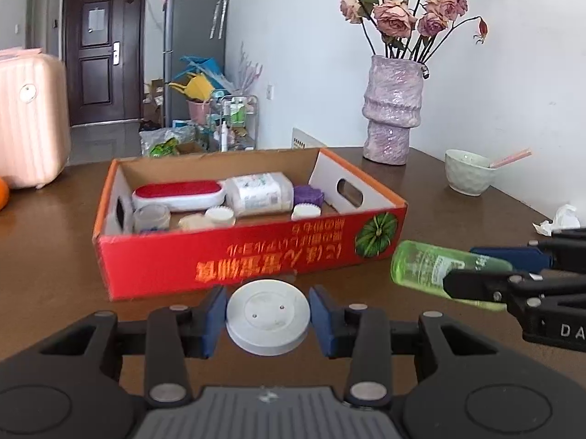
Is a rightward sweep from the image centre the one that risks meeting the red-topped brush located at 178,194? no
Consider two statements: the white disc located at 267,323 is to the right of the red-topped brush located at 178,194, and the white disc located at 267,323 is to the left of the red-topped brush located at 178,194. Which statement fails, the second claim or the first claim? the second claim
